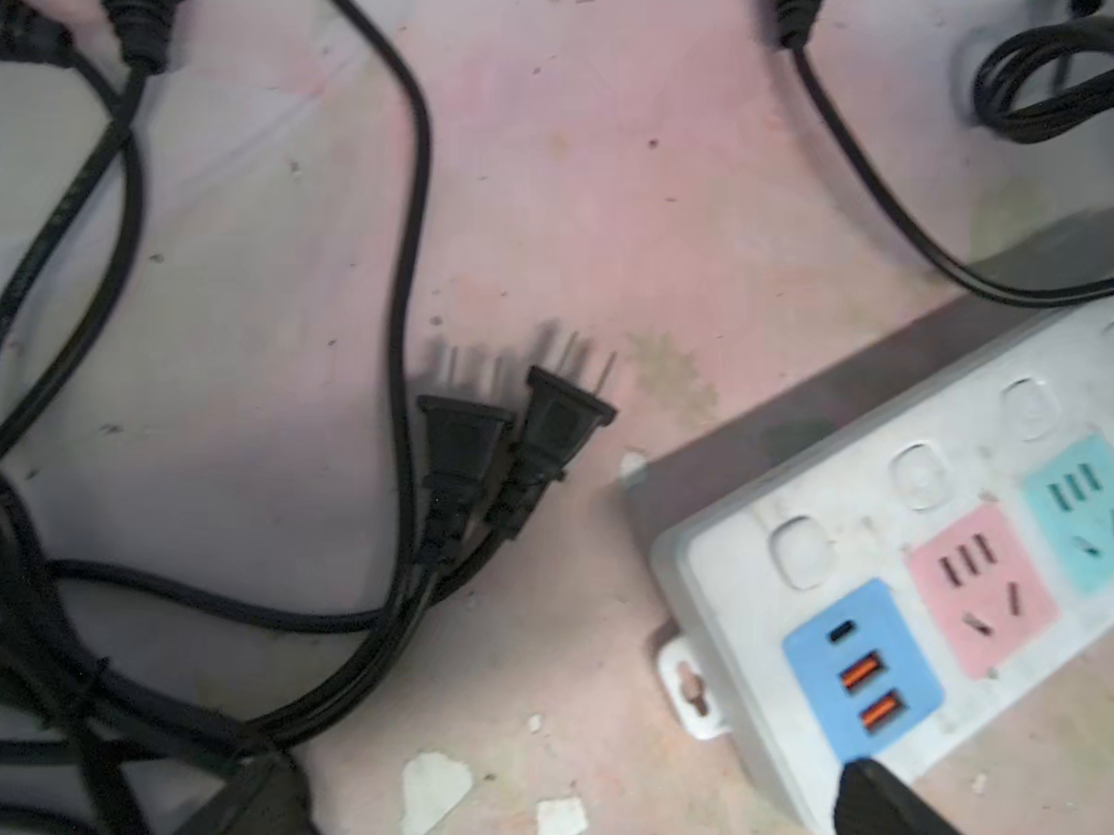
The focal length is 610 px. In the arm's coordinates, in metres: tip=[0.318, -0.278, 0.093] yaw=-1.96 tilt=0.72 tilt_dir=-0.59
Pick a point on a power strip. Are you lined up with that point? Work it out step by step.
Power strip: pixel (909, 573)
Where the gripper would land if it went straight down: (521, 678)
Gap right in the image ≈ 0.099 m
Gap up in the image ≈ 0.025 m
Image right, in the arm's axes = (cos(yaw), sin(yaw)) = (cos(-1.96), sin(-1.96)) = (-0.379, -0.925)
Image up, in the arm's axes = (-sin(yaw), cos(yaw)) = (0.925, -0.379)
Move = gap right × image right + gap up × image up = 0.099 × (-0.379, -0.925) + 0.025 × (0.925, -0.379) = (-0.014, -0.101) m
Goal = tip + move = (0.318, -0.278) + (-0.014, -0.101) = (0.304, -0.379) m
Distance to move = √((-0.014)² + (-0.101)²) = 0.102 m
Lined up (within 0.02 m)? 0.102 ≥ 0.02, so no
